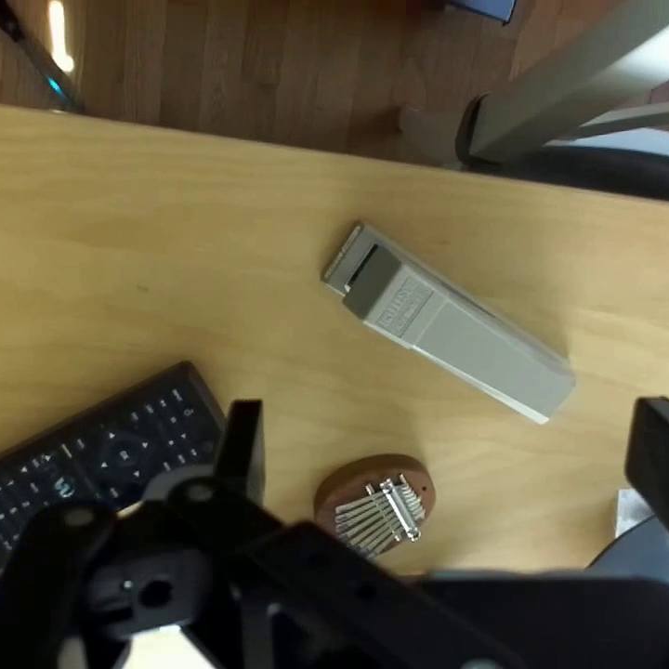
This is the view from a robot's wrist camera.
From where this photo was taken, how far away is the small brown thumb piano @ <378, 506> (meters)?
about 0.374 m
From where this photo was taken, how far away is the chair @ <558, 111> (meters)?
about 0.447 m
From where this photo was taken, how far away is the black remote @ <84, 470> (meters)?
about 0.351 m
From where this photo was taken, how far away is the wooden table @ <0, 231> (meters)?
about 0.340 m
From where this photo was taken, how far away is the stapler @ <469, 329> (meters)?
about 0.315 m
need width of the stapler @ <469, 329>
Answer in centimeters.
about 3.5 cm
